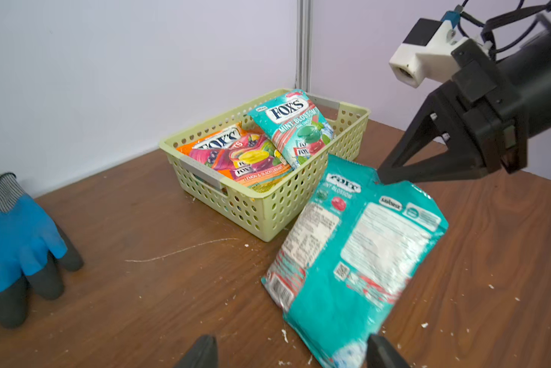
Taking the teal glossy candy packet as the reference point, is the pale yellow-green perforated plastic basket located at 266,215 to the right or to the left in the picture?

left

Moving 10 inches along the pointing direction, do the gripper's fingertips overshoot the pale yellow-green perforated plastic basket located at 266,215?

yep

